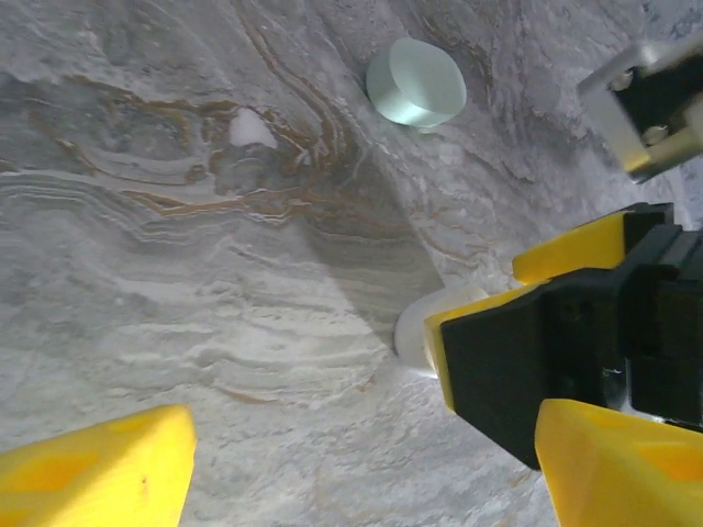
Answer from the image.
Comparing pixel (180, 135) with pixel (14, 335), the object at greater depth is pixel (180, 135).
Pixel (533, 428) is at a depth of 137mm.
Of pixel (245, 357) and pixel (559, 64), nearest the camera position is pixel (245, 357).
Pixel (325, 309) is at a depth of 198mm.
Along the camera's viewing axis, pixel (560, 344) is 128mm out.
